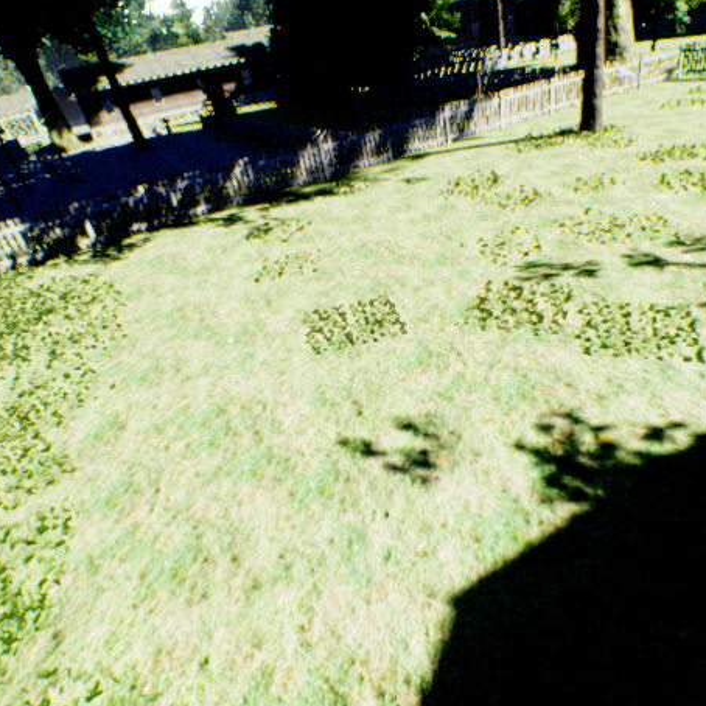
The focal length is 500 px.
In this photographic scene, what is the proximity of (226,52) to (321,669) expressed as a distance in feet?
219

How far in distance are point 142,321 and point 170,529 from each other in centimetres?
578

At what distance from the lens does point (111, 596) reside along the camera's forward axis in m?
4.56

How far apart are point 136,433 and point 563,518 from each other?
17.3ft

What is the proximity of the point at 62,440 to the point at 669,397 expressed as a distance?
746 centimetres

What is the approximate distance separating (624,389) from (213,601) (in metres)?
4.65

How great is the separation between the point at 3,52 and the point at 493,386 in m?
49.8

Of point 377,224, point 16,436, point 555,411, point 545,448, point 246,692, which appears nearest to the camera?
point 246,692

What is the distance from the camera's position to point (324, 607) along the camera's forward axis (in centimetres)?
399

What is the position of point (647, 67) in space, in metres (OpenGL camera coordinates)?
(12.88, 12.43, -20.95)

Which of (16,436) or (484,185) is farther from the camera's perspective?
(484,185)

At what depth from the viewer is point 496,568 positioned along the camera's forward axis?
3.92m

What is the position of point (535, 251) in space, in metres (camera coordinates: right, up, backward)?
(3.39, 1.87, -8.96)

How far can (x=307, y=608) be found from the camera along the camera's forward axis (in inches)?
158

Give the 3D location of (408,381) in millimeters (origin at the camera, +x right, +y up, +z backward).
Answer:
(727, -374, -6346)

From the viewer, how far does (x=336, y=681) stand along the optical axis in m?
3.49

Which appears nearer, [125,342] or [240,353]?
[240,353]

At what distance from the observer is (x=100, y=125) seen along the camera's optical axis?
180 ft

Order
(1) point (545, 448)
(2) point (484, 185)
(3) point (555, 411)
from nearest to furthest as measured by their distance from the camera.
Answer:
1. (1) point (545, 448)
2. (3) point (555, 411)
3. (2) point (484, 185)

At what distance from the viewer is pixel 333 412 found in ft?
20.1

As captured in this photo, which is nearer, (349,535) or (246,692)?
(246,692)

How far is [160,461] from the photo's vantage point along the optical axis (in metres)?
6.06

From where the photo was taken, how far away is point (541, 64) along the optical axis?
39.1 meters
